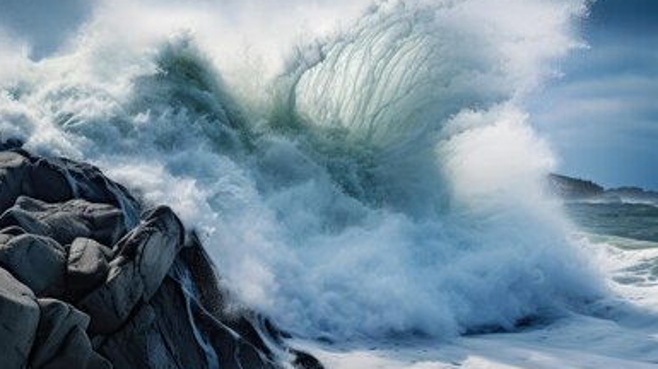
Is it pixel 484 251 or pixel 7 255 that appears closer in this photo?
pixel 7 255

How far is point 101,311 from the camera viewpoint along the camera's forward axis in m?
8.17

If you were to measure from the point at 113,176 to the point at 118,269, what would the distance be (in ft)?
18.8

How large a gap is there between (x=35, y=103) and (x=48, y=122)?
4.02ft

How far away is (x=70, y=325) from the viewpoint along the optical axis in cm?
728

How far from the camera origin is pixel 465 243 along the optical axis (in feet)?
57.5

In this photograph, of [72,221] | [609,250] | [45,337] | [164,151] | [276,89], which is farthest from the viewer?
[609,250]

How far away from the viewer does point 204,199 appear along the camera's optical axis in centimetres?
1342

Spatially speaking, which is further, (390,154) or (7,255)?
(390,154)

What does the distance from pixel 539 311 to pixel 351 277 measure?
13.4 ft

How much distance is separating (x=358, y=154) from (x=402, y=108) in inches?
71.8

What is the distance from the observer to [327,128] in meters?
19.1

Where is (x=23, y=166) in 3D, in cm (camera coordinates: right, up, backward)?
(-439, 26, -1112)

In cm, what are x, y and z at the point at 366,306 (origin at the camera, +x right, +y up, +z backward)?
(61, -201, -1323)

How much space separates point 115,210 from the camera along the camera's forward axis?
10100 millimetres

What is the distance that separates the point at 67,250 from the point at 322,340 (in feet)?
14.7

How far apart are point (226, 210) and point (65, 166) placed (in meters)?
3.25

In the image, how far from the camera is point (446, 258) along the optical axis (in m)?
16.4

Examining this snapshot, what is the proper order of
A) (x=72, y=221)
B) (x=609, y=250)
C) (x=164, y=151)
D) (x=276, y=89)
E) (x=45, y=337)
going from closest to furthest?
(x=45, y=337) < (x=72, y=221) < (x=164, y=151) < (x=276, y=89) < (x=609, y=250)

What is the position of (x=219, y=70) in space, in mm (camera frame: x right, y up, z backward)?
(-2562, 2664, -18560)

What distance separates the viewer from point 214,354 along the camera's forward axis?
9.41 meters

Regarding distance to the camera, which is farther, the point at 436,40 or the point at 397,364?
the point at 436,40

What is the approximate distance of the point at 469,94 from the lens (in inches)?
752
